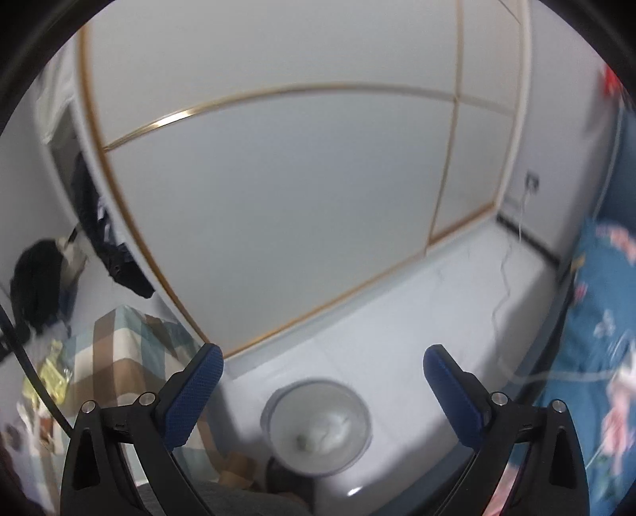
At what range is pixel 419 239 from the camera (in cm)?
76.4

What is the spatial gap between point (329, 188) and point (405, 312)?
536 millimetres

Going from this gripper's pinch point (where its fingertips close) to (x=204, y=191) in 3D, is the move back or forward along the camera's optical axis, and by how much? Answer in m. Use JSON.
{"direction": "forward", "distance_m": 0.181}

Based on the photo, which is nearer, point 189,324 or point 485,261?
point 189,324

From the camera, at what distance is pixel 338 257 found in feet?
1.895

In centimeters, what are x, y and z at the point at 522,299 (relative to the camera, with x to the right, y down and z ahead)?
(83.6, 10.4, 78.3)

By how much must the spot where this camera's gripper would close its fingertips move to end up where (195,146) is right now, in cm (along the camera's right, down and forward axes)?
(-17.3, -20.8, 13.1)

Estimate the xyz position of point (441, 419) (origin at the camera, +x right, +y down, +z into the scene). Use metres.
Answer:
(0.324, 0.402, 0.537)

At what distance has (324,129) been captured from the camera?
0.351m

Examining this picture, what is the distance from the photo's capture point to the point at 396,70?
1.065 feet

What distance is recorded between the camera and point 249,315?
20.98 inches

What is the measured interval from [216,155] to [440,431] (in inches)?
30.97

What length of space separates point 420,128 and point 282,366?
734 millimetres

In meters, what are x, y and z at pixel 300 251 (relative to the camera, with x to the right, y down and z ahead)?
(-0.050, -0.049, 0.499)

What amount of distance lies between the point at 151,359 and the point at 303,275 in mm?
363

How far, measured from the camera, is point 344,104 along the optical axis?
1.102 feet

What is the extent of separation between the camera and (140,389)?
0.246 metres

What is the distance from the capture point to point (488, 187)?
2.919 ft

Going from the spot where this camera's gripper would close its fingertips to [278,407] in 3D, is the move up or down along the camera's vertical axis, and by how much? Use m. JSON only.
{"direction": "down", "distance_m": 0.209}

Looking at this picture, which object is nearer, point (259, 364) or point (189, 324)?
point (189, 324)

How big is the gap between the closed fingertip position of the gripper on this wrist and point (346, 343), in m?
0.633

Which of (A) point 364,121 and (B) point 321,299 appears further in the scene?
(B) point 321,299

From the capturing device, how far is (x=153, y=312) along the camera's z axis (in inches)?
33.36

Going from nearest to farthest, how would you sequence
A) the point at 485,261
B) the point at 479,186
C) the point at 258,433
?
the point at 258,433 → the point at 479,186 → the point at 485,261

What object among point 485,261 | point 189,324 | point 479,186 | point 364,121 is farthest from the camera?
point 485,261

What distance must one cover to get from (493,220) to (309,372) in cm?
130.7

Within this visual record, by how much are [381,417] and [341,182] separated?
0.587 metres
